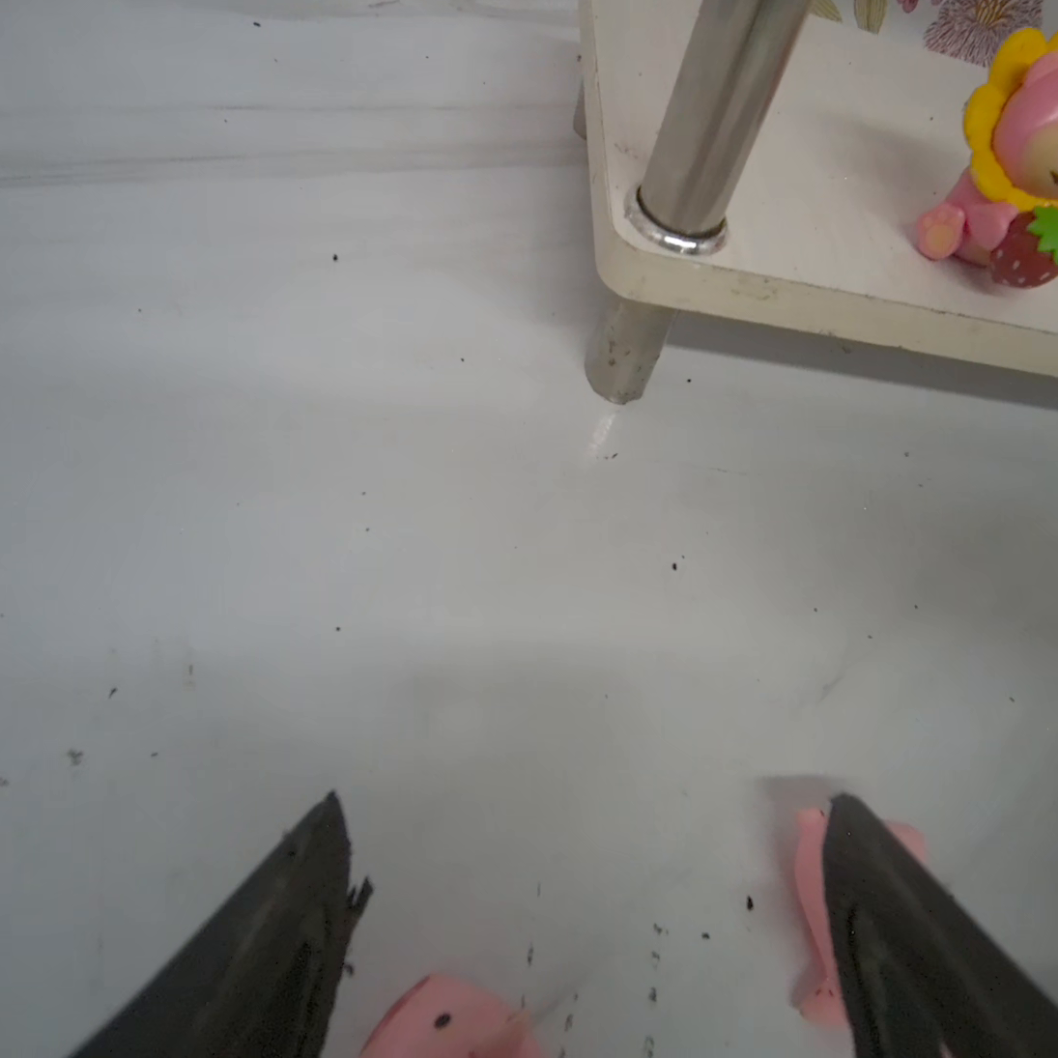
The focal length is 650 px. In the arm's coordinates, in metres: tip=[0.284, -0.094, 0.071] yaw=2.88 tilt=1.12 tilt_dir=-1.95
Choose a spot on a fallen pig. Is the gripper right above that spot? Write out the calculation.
Fallen pig: at (450, 1023)
Where the gripper would land: (511, 895)
Offset right in the image ≈ -0.011 m
Offset up in the image ≈ -0.021 m
Image right, in the arm's axes = (cos(yaw), sin(yaw)) = (cos(2.88), sin(2.88)) = (-0.966, 0.259)
Image up, in the arm's axes = (-sin(yaw), cos(yaw)) = (-0.259, -0.966)
Move = offset right · image right + offset up · image up = -0.011 · (-0.966, 0.259) + (-0.021) · (-0.259, -0.966) = (0.016, 0.017) m
New position = tip + move = (0.284, -0.094) + (0.016, 0.017) = (0.300, -0.077) m
Length of the move = √(0.016² + 0.017²) = 0.023 m
Lined up (within 0.02 m)? 0.023 ≥ 0.02, so no
